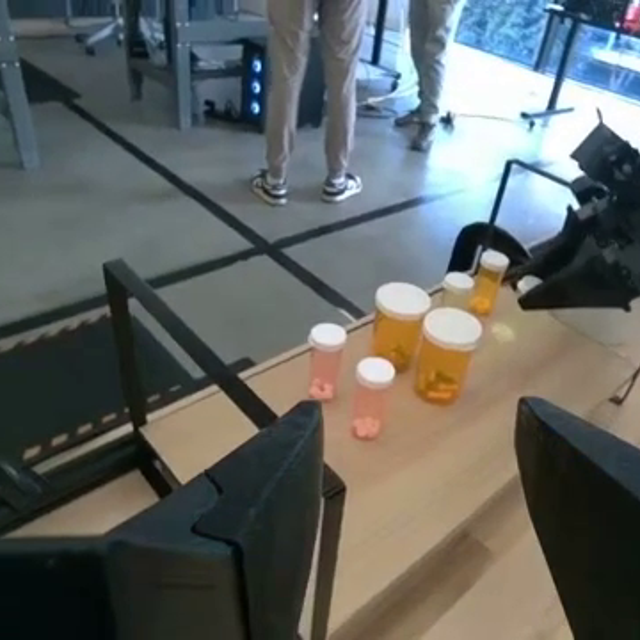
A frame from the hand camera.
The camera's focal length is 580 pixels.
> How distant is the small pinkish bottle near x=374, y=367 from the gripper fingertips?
The small pinkish bottle near x=374, y=367 is 290 millimetres away.
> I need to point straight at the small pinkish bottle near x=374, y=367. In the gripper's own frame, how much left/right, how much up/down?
It's 6 millimetres left and 108 millimetres down.
